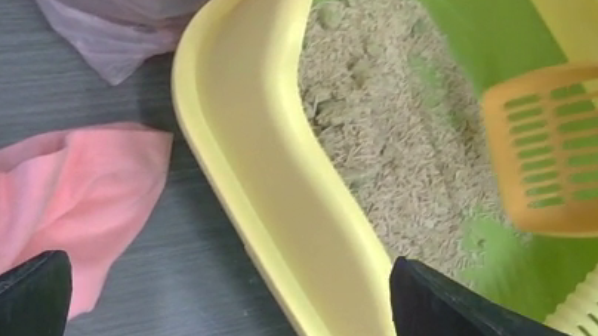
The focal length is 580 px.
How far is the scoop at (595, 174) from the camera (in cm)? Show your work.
Physical size ≈ 10.1 cm
Edges: (595, 62), (595, 236)
Size in the image = 236 − 62 = 174 px
Depth = focal length × physical size ÷ size in the image = 580 × 10.1 ÷ 174 = 33.7 cm
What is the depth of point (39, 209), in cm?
32.8
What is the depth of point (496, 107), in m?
0.378
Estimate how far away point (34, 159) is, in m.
0.325
